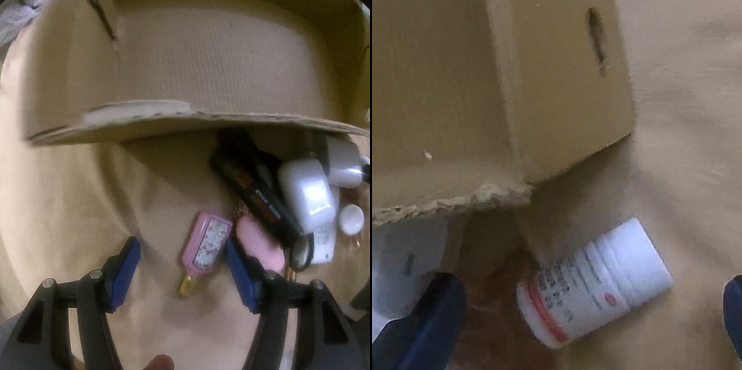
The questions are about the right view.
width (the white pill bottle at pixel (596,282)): 1.0 in
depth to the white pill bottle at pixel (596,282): 4.8 in
